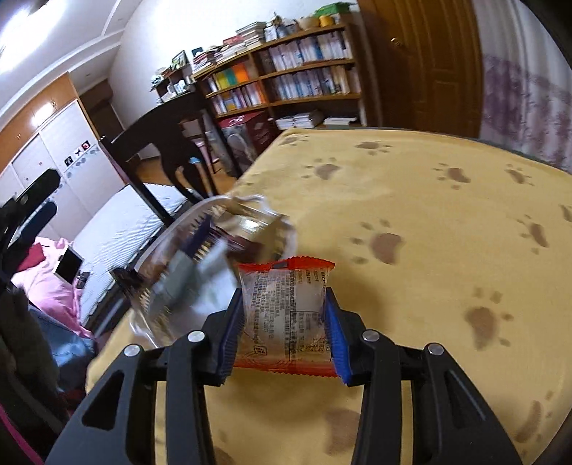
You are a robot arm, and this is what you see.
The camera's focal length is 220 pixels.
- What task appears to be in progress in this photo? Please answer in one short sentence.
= A gripper appears to be moving a packet with red edges either into or out of a container of assorted items.
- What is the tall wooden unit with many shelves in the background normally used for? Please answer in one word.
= Storage
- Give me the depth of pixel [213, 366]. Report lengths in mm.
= 62
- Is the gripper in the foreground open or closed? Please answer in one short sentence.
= The gripper is partly open, with its fingers on either side of a packet.
